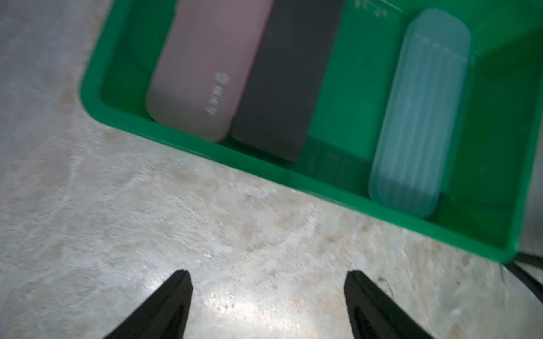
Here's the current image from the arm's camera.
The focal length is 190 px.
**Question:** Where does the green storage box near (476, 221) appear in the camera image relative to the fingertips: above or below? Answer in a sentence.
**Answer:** In the camera image, the green storage box near (476, 221) is above the fingertips.

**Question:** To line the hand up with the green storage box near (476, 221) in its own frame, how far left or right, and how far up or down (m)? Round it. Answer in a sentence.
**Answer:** In the gripper's frame, pointing the fingers straight at the green storage box near (476, 221) calls for a shift of 0.20m right and 0.04m down.

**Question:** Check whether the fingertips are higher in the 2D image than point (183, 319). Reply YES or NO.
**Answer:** YES.

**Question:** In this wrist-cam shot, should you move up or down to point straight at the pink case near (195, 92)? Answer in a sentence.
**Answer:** Judging by the wrist camera, the tool tip reaches alignment with the pink case by moving up.

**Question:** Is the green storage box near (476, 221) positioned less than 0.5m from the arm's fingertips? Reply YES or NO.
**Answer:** YES

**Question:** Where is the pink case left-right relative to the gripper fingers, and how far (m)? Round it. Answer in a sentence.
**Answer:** Compared with the fingertips, the pink case sits off to the side by 0.06m left.

